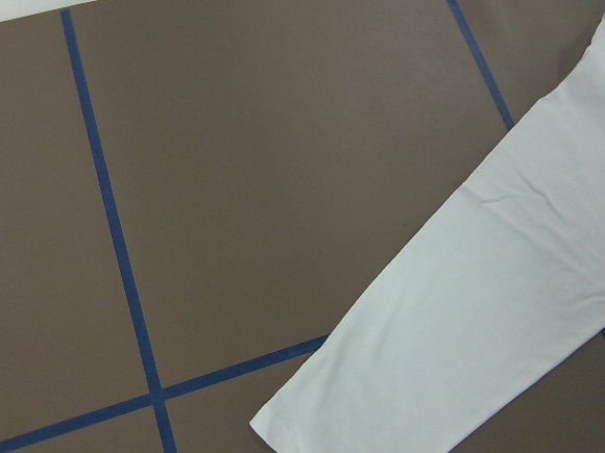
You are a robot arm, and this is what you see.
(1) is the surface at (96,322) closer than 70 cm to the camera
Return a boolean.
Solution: True
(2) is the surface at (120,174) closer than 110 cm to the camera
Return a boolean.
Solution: True
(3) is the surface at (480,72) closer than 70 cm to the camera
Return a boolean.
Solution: True
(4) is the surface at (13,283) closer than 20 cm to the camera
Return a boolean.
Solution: False
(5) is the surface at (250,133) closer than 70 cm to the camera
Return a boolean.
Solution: True
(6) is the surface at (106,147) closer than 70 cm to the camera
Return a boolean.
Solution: True
